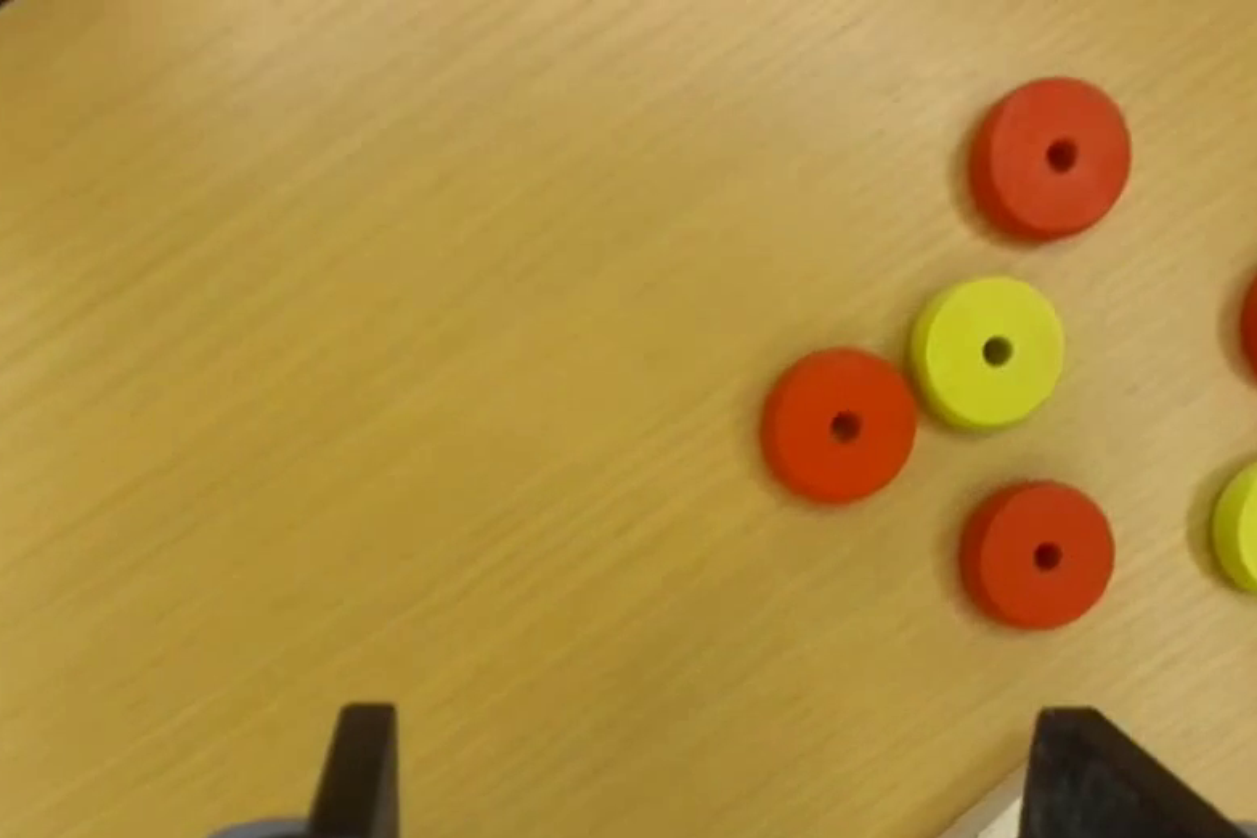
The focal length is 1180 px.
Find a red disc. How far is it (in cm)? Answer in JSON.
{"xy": [843, 411], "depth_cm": 28.1}
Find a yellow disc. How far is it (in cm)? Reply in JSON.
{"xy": [984, 334], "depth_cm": 28.1}
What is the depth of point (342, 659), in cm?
28.9
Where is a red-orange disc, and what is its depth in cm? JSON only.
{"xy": [1036, 535], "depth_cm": 28.8}
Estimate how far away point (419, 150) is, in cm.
27.2
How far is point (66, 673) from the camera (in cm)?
28.4
